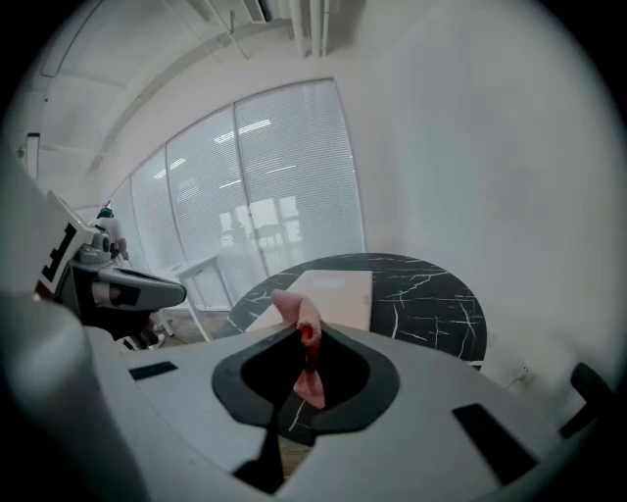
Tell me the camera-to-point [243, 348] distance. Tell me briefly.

Seen from the camera, point [243, 348] lies at a depth of 0.06 metres.

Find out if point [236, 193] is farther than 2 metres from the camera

no

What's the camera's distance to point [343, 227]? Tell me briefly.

The distance between the lens and point [343, 227] is 1.43 metres.

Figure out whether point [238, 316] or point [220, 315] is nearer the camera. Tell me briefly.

Of point [238, 316] and point [220, 315], the one nearer the lens is point [238, 316].

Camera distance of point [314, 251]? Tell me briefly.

The estimated depth of point [314, 251] from the camera is 1.50 metres.

